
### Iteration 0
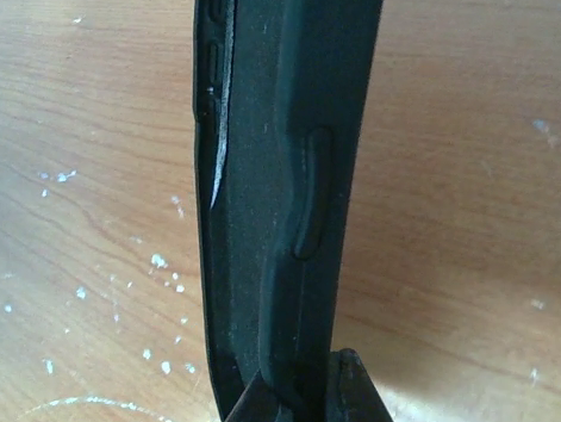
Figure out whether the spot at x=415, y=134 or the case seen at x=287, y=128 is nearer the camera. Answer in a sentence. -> I'd say the case seen at x=287, y=128.
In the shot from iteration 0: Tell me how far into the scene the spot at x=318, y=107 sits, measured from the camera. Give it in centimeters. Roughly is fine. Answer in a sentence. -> Its depth is about 5cm.
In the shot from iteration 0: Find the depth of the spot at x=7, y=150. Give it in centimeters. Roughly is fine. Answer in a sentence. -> The depth is 27cm.

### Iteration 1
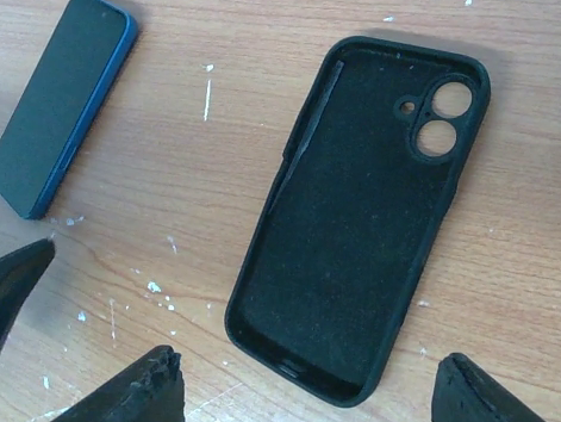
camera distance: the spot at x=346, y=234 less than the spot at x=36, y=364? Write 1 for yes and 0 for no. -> 1
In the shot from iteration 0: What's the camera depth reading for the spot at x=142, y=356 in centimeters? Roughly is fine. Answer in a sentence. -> The depth is 20cm.

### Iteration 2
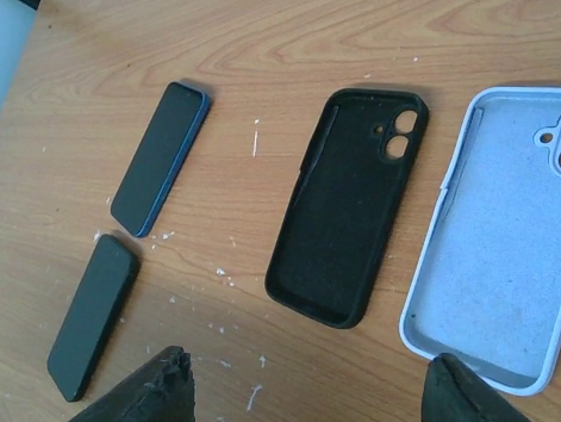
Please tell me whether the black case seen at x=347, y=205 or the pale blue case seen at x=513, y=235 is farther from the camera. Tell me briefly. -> The black case, by depth.
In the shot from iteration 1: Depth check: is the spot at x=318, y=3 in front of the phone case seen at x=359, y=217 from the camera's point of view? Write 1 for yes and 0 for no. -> 0
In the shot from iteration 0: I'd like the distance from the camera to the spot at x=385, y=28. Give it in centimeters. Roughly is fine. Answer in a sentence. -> The spot at x=385, y=28 sits about 15cm away.
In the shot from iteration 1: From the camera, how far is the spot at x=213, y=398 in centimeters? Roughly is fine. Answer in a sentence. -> That's 23cm.
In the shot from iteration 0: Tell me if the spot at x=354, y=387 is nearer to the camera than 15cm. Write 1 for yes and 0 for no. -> 1
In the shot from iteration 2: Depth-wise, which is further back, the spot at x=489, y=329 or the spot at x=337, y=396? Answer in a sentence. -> That would be the spot at x=337, y=396.
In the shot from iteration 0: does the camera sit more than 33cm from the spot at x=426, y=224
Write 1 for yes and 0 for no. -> 0
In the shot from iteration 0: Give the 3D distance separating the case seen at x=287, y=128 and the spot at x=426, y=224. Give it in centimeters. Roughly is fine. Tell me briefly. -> Looks like 9cm.
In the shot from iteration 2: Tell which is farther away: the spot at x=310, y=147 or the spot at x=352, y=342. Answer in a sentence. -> It's the spot at x=310, y=147.
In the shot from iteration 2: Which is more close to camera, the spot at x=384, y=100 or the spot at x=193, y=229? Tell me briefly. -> The spot at x=384, y=100.
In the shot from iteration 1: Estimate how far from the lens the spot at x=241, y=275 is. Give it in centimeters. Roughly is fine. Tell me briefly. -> Maybe 22cm.
